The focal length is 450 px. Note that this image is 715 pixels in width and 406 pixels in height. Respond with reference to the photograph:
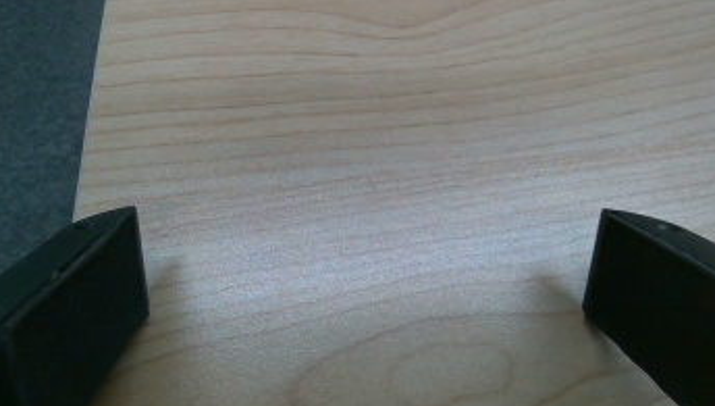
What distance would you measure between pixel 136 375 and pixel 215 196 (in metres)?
0.04

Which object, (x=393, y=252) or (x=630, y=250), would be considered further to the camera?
(x=393, y=252)

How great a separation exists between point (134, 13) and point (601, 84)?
13.8 cm

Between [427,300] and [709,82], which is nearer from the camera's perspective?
[427,300]

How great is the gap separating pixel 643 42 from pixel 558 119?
0.04 metres

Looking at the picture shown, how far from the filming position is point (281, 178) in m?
0.11

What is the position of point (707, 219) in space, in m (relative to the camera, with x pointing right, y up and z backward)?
(0.084, -0.004, -0.114)

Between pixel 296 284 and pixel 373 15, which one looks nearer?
pixel 296 284

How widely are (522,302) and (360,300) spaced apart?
0.04m

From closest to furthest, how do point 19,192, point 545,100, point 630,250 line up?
point 630,250
point 545,100
point 19,192

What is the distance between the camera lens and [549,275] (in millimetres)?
105

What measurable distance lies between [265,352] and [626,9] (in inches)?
5.77

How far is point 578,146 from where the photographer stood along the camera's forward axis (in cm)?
12.1

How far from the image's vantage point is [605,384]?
0.10 m

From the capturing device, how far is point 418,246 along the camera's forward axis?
0.10 meters

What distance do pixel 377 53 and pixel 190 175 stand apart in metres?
0.06

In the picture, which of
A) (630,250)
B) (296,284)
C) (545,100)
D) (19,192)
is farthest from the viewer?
(19,192)

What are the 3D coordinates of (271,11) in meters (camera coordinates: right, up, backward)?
(-0.026, 0.058, -0.134)

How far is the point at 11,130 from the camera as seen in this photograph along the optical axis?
2.928 ft

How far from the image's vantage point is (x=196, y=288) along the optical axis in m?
0.10

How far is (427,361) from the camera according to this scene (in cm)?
9.4

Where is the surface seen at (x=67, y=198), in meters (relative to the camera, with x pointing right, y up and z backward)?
(-0.565, 0.008, -0.834)

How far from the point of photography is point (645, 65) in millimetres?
135
